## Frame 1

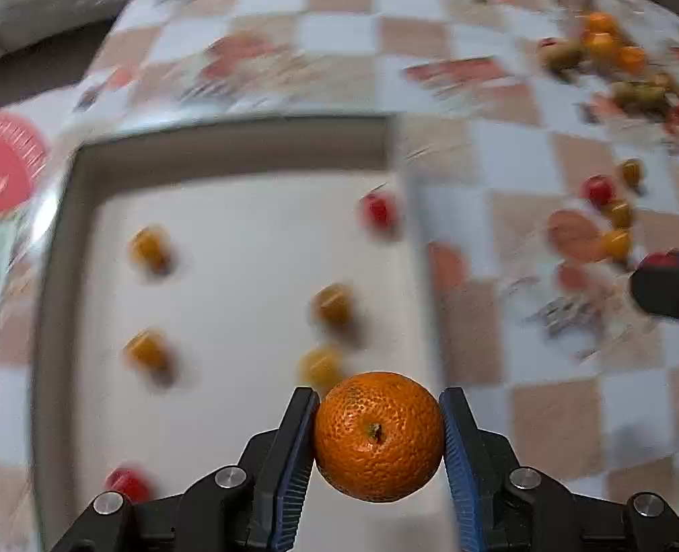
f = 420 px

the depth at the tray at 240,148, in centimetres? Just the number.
25.0
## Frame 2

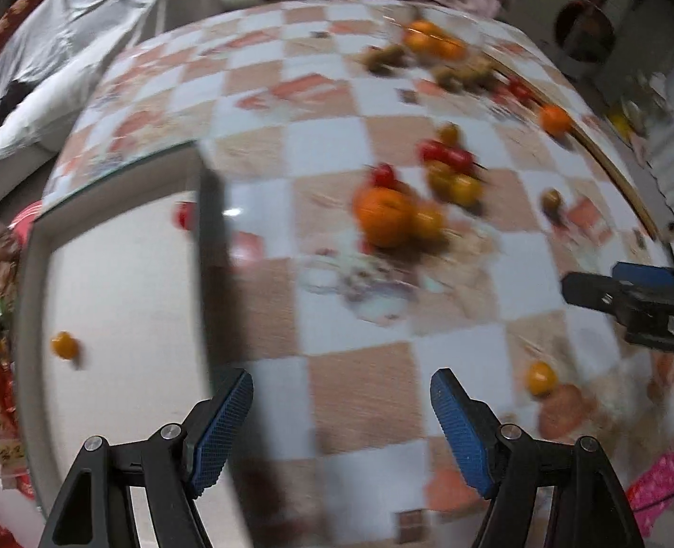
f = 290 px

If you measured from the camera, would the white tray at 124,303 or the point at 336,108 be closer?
white tray at 124,303
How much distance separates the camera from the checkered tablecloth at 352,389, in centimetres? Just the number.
16.1
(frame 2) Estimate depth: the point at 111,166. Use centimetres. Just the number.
22.3
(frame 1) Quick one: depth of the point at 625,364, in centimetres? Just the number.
21.9
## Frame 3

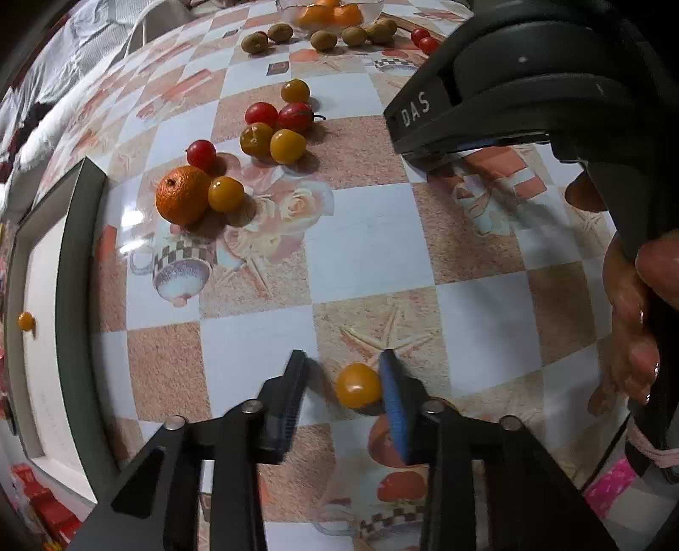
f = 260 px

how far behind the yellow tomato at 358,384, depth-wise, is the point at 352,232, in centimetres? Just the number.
2.8
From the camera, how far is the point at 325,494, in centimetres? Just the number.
11.2
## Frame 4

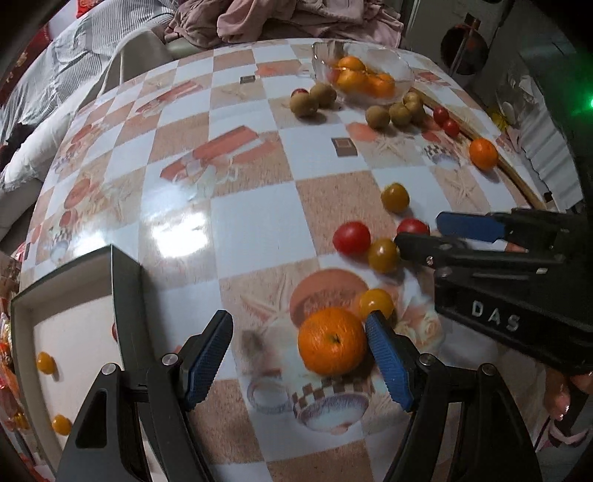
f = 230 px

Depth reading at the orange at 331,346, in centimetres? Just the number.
10.4
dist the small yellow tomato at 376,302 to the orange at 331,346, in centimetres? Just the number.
4.0
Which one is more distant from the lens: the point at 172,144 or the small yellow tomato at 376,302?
point at 172,144
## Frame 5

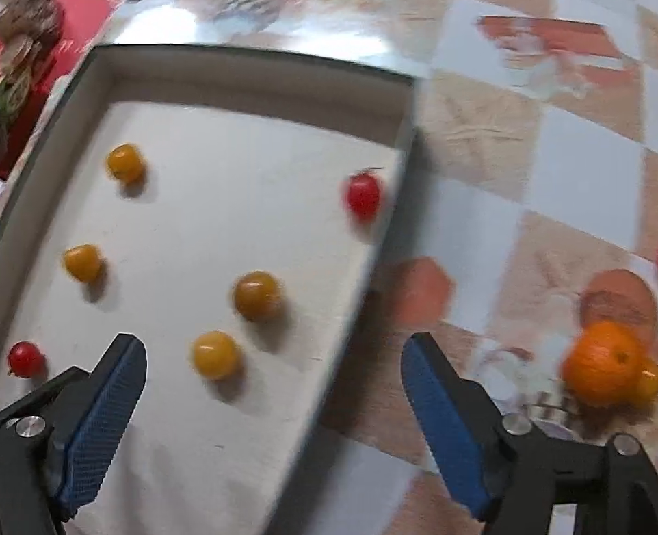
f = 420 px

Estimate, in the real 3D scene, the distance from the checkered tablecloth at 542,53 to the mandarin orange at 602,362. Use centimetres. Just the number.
17.1
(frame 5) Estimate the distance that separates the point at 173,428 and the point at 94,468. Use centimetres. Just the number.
11.9
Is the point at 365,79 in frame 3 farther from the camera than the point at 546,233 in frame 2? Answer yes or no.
No
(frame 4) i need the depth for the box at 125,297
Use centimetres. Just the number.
11.0
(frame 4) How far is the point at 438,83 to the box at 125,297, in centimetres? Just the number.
51.4
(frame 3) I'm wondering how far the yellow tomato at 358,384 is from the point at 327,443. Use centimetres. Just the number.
4.1
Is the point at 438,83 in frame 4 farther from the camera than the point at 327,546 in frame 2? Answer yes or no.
Yes
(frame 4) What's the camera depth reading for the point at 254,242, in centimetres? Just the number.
15.2
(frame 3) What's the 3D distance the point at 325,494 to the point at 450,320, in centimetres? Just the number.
11.9
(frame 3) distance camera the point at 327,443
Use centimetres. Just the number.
11.9
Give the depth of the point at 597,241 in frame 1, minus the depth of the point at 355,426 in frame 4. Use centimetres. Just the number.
14.0
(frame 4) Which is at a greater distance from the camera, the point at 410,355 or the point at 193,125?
point at 193,125
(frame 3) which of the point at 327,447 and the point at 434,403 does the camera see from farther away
point at 327,447
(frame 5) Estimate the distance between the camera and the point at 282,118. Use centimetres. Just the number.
21.4
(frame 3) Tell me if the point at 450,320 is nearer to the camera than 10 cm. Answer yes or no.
No
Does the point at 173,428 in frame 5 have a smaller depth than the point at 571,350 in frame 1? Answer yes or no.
Yes
